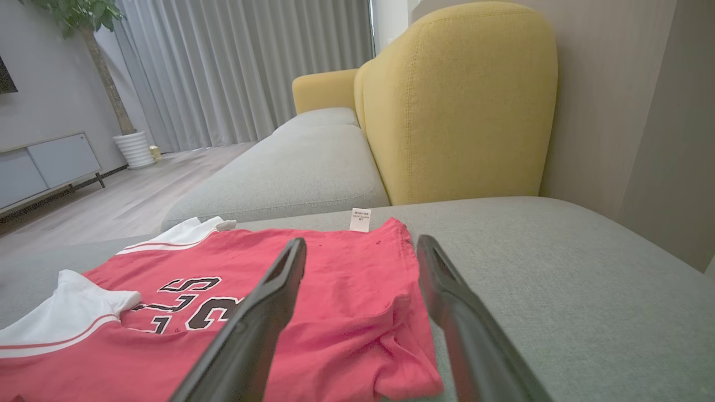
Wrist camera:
please estimate depth for the curtains seen at column 246, row 67
=> about 10.7 ft
Compute the depth of the spot at pixel column 77, row 43 in camera coordinates.
=> about 8.3 ft
How far away from the viewer does the spot at pixel column 136, row 97 sit?
=> about 10.8 ft
Compute the depth of the spot at pixel column 288, row 68 in camera coordinates.
=> about 10.8 ft
distance from camera to the spot at pixel column 480, row 76?
=> about 1.5 ft
Guess how far the spot at pixel column 345, row 41 is from the lens.
=> about 10.5 ft
Which is nearest the camera out of the spot at pixel column 599, row 314 and the spot at pixel column 510, row 135?
=> the spot at pixel column 599, row 314
